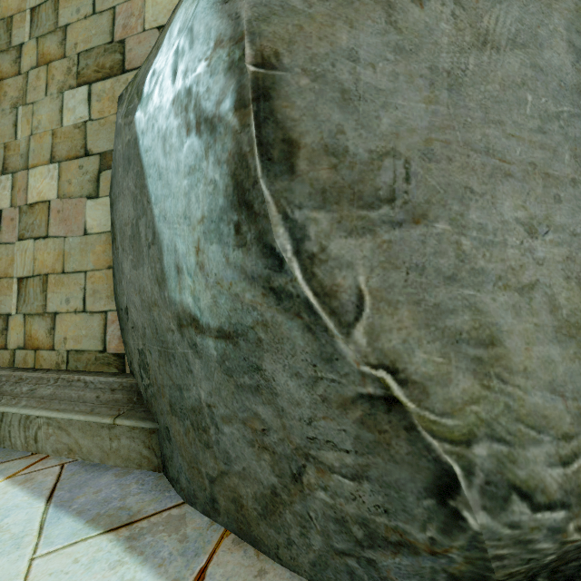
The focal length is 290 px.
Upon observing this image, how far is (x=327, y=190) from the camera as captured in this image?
0.86m

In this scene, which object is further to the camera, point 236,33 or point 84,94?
point 84,94

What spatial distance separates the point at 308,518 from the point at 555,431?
835 millimetres

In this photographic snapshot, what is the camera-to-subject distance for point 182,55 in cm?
113

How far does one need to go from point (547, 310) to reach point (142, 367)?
2.03 metres

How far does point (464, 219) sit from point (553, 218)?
0.32 metres

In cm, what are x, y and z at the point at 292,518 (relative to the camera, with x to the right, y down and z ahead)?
(1, 86, 110)

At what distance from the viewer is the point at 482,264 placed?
875mm

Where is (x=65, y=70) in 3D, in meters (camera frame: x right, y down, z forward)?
(-2.00, -1.96, 2.59)

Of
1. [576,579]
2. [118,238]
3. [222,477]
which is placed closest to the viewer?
[576,579]

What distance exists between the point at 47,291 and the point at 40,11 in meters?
2.65

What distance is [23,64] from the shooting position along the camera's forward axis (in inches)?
108

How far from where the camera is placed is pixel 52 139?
2580mm

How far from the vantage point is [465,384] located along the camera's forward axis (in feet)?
2.62

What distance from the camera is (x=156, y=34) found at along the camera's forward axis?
2.34 meters

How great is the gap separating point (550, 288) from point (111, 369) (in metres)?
2.66

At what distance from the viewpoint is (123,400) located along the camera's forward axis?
1.98 meters

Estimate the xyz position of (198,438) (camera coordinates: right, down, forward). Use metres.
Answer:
(-0.43, 0.69, 1.37)

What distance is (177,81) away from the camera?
1.15 metres

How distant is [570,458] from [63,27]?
4394 mm

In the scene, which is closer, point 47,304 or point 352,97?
point 352,97

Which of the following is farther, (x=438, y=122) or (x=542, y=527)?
(x=438, y=122)

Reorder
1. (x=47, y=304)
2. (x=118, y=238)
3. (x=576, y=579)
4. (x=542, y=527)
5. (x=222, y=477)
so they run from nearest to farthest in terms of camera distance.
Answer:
(x=542, y=527) < (x=576, y=579) < (x=222, y=477) < (x=118, y=238) < (x=47, y=304)
